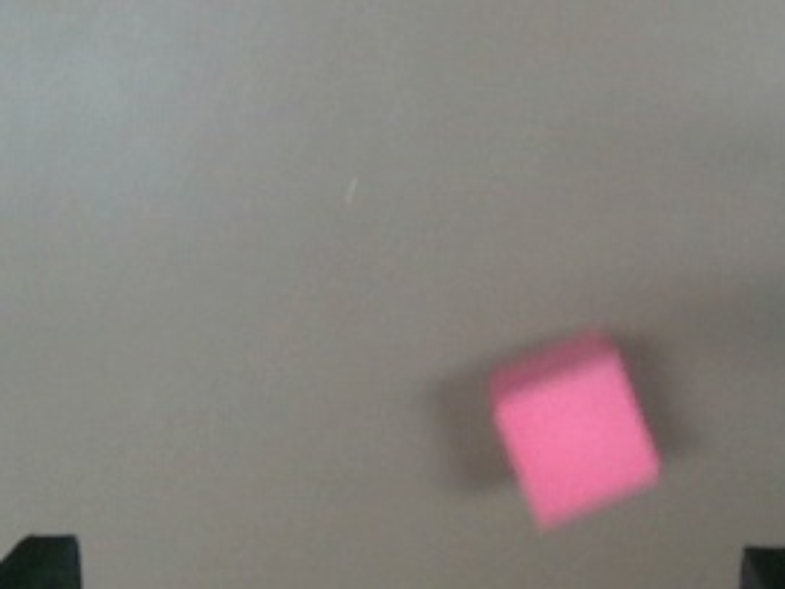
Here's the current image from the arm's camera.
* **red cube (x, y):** (572, 428)
